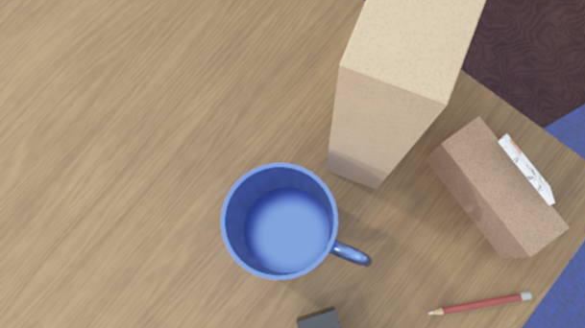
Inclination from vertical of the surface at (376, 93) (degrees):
0
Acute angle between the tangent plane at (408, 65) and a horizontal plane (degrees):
0
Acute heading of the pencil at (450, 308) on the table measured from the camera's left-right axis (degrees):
10
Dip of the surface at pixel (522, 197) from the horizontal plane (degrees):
0
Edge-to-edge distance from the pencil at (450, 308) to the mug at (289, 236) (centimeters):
8
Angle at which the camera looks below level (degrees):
77
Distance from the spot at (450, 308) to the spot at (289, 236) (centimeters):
16
